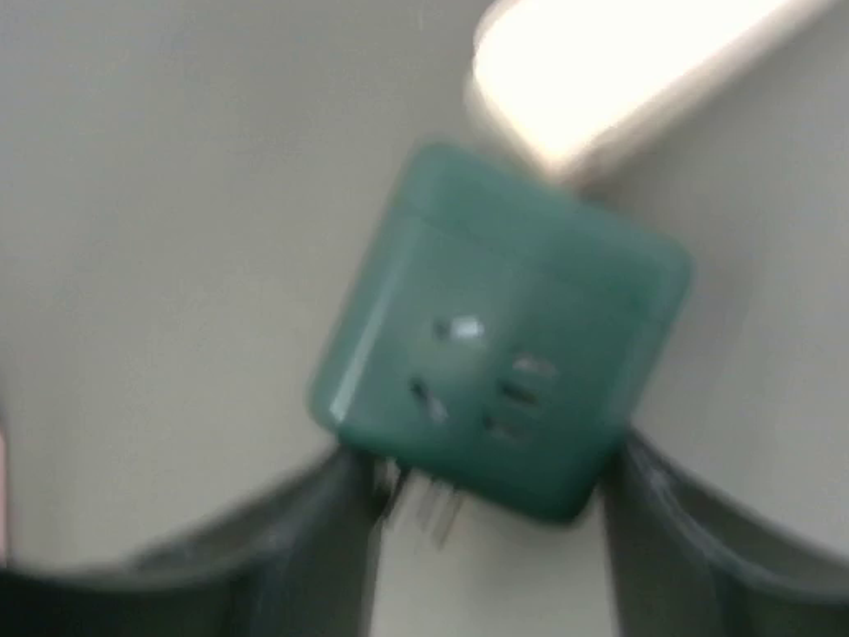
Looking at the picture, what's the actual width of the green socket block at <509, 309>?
approximately 5.3 centimetres
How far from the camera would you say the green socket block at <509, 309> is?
approximately 11.1 centimetres
